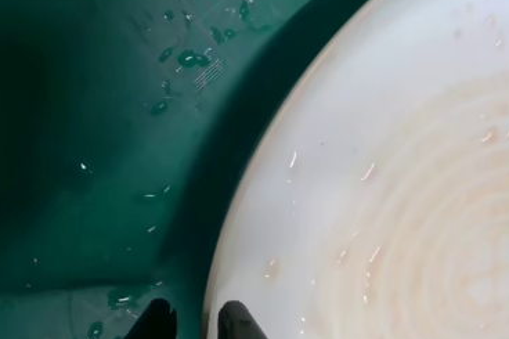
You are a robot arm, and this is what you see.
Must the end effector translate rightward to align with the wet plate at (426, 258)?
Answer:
Yes
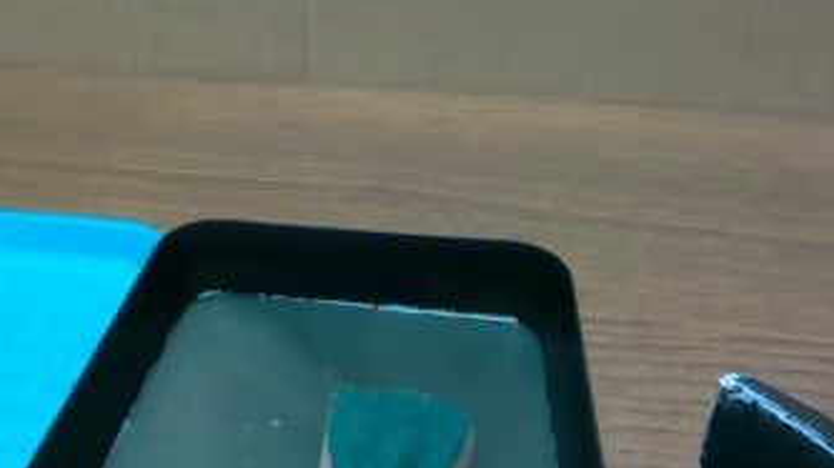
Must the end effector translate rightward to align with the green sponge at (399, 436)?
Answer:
Yes
